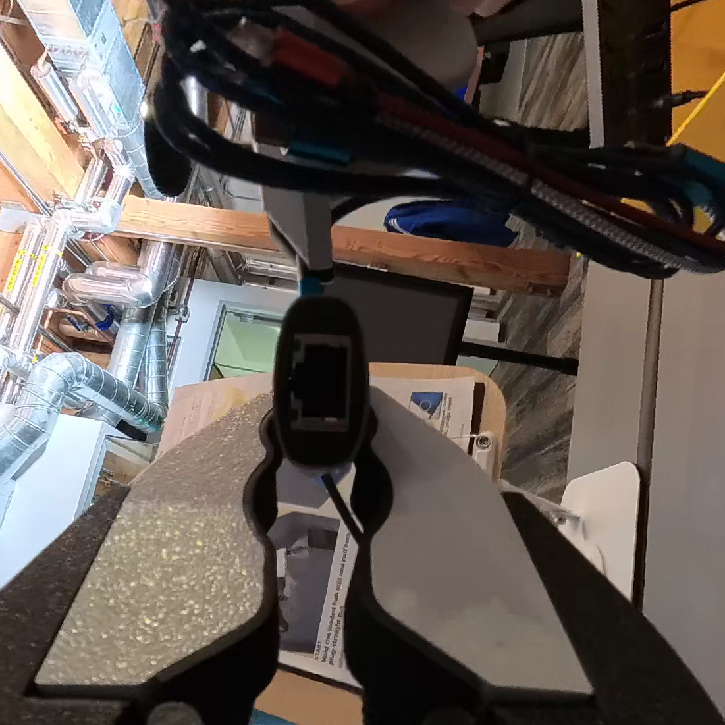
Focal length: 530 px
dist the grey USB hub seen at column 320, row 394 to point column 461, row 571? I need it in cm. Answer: 3.7
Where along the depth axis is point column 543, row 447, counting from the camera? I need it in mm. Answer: 2974
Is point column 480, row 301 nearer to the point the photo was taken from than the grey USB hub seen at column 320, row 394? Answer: no
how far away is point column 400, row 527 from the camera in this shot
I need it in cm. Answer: 8.4
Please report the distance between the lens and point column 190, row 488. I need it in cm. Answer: 8.9
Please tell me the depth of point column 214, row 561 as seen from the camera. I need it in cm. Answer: 7.4
